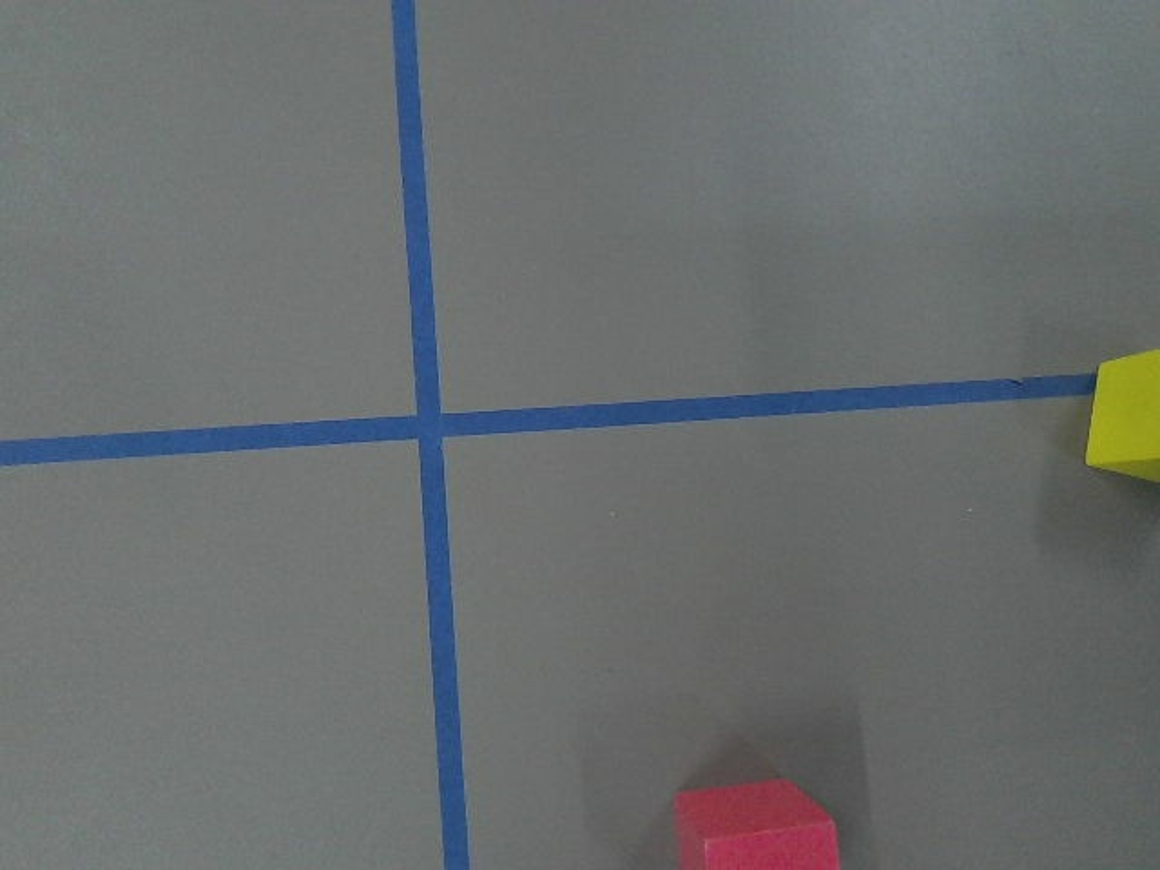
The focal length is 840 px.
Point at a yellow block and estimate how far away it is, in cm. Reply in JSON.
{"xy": [1126, 412], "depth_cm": 36.5}
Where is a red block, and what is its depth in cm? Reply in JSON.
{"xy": [758, 825], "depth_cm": 31.3}
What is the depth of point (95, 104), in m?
0.349
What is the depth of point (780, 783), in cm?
35.3
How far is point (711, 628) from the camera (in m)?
0.362
